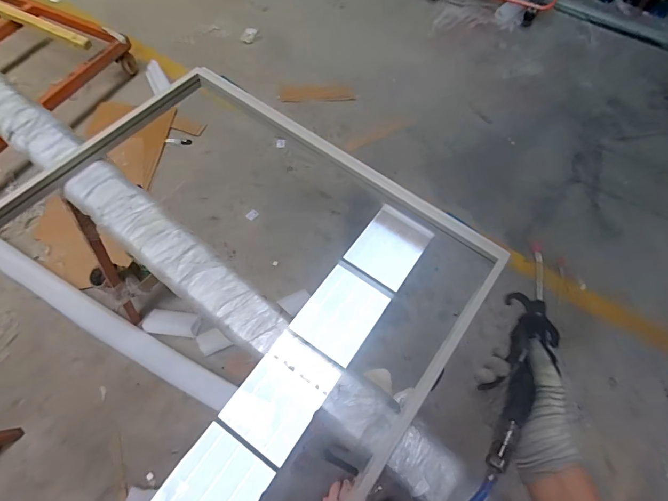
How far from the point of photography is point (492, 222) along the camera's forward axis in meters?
1.785

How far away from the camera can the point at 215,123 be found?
75.97 inches

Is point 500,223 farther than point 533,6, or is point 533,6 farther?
point 533,6

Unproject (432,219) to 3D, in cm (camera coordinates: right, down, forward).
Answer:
(16.8, -5.2, 63.4)

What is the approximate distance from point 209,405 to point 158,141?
50.17 inches

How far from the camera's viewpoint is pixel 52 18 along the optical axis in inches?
75.76

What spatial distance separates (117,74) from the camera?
196.5cm

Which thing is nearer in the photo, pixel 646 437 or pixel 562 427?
pixel 562 427

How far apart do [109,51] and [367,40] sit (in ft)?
4.367

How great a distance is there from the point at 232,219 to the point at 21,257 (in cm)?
83.8

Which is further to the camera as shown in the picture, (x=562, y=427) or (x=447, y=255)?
(x=447, y=255)

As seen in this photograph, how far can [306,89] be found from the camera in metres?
2.003

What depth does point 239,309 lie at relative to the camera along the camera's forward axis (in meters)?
0.566

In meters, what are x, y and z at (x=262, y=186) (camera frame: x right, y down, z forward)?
(-0.342, -0.306, 1.782)

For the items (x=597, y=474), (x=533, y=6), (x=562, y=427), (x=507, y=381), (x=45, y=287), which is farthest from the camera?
(x=533, y=6)

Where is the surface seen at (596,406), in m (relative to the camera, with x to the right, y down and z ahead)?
(0.942, 0.563, 1.334)

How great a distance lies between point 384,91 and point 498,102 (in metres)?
0.589

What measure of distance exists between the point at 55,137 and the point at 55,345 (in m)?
0.966

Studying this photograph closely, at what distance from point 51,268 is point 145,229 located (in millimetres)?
1157

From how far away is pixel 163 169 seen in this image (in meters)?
1.752

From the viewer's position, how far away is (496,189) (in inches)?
71.14

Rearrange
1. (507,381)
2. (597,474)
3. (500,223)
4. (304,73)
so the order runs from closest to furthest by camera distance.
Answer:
1. (507,381)
2. (597,474)
3. (500,223)
4. (304,73)

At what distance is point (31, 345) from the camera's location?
135.4 centimetres
